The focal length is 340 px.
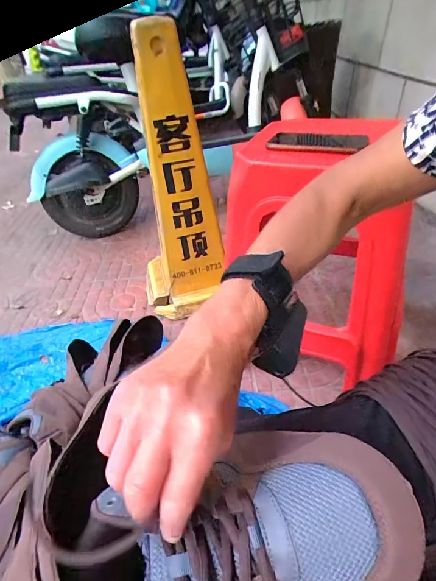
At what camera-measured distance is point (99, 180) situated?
1183 millimetres

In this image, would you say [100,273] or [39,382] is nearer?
[39,382]

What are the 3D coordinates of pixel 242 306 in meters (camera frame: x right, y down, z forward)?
(0.018, 0.011, 0.249)

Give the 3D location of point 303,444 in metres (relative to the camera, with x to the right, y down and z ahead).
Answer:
(0.056, 0.100, 0.222)

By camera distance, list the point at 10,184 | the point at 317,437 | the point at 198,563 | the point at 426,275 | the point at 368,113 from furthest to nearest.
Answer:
the point at 368,113
the point at 10,184
the point at 426,275
the point at 317,437
the point at 198,563

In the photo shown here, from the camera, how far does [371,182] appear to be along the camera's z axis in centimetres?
27.9

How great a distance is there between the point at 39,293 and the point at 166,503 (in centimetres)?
108.0

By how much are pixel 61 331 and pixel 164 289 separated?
0.301 metres

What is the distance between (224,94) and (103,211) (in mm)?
1314

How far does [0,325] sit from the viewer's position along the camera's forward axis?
0.994 meters

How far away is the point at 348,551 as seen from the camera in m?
0.175

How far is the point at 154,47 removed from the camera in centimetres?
70.2

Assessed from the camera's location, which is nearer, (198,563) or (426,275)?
(198,563)

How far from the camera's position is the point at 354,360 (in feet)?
2.151

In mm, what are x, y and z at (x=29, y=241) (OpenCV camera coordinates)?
(-724, -188, 1308)

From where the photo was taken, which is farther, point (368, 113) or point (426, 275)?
point (368, 113)

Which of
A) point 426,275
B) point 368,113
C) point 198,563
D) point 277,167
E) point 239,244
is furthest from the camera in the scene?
point 368,113

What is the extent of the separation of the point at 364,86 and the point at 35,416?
211.1 cm

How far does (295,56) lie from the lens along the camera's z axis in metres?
1.442

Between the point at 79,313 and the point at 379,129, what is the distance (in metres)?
0.891

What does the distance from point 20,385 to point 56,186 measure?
2.248 ft

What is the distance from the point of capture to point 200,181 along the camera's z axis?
837 mm

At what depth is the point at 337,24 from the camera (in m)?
1.664
